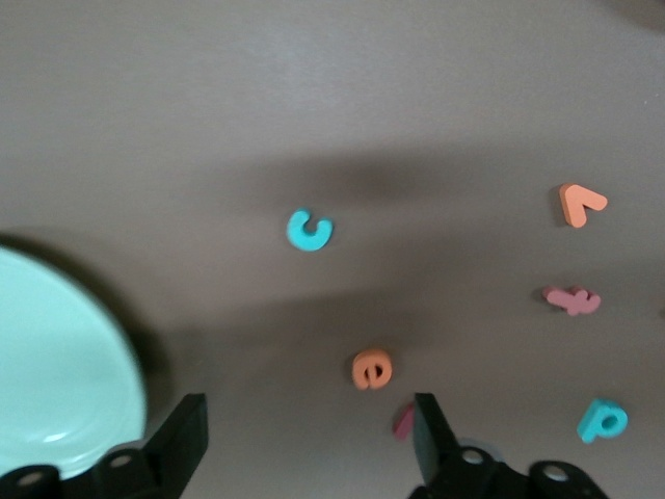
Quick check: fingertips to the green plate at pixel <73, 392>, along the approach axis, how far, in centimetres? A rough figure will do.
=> 10
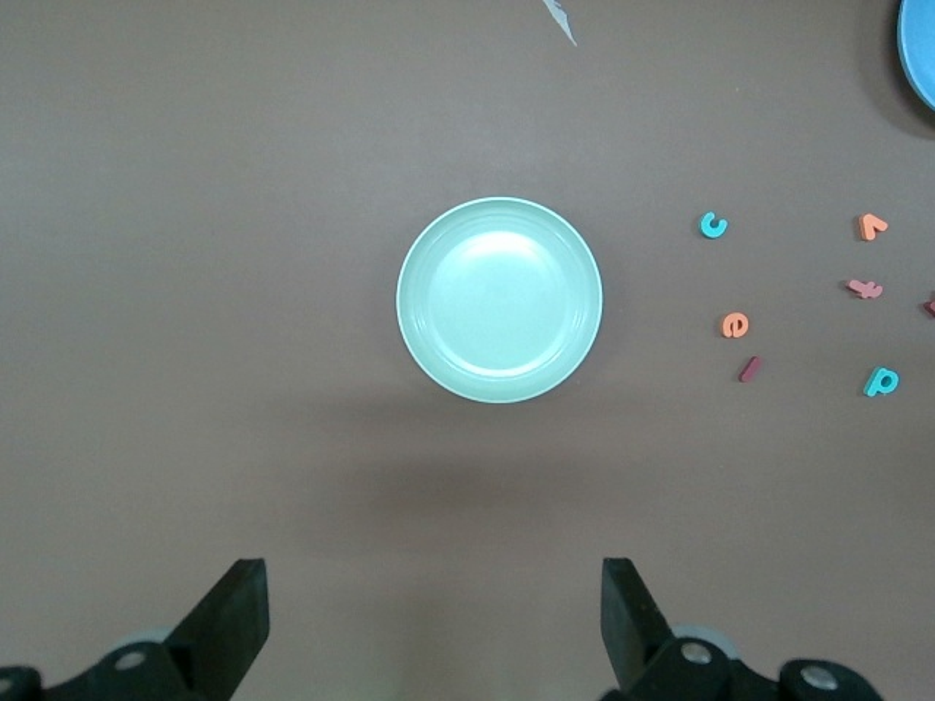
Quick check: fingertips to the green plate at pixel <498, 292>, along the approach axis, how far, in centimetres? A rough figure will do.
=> 40
